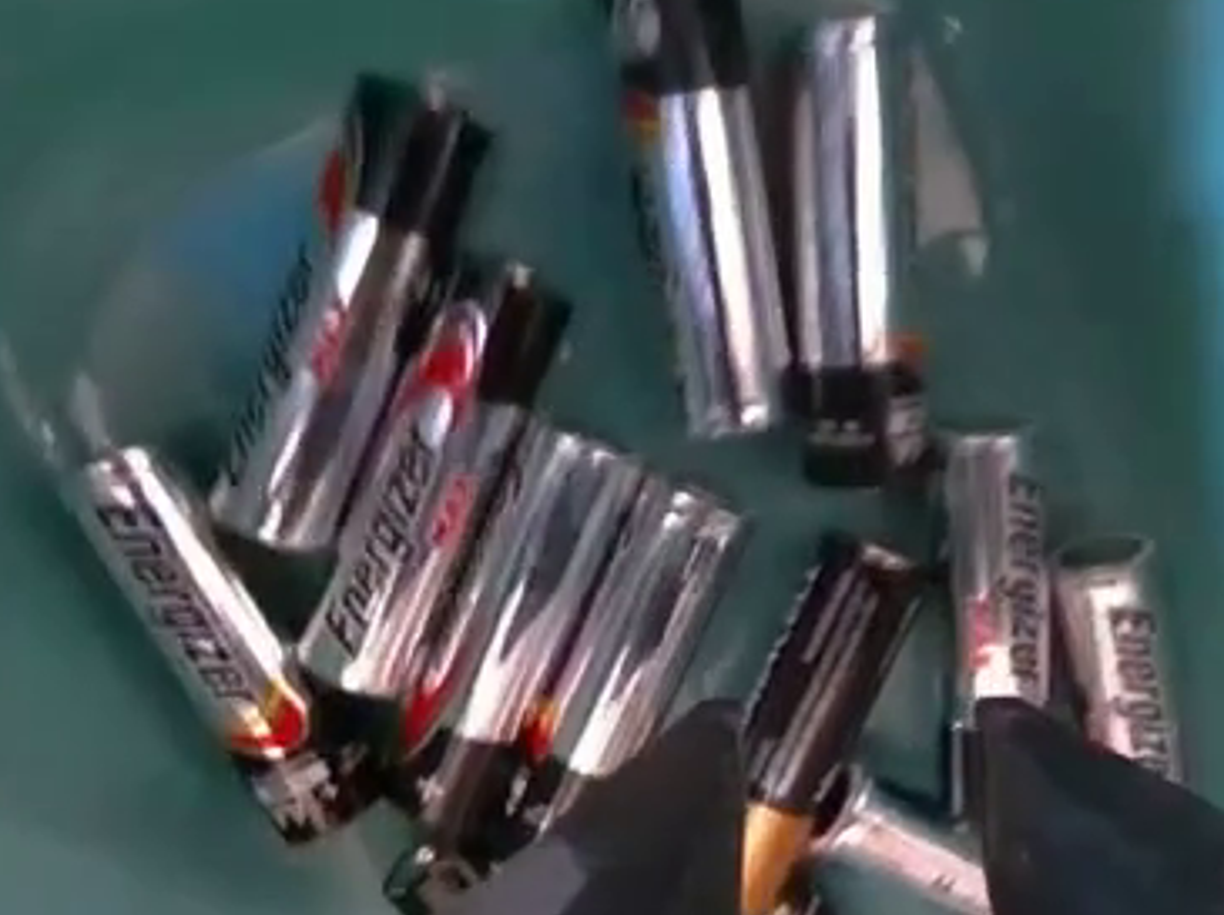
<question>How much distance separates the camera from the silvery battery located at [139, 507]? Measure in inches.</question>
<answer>About 4.5in</answer>
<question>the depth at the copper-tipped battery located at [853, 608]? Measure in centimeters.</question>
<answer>About 12.3cm</answer>
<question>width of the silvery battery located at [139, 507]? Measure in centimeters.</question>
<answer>About 1.1cm</answer>
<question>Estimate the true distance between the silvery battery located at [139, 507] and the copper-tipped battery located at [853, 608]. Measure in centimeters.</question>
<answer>About 7.8cm</answer>
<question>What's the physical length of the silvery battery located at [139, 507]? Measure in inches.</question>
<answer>About 1.9in</answer>
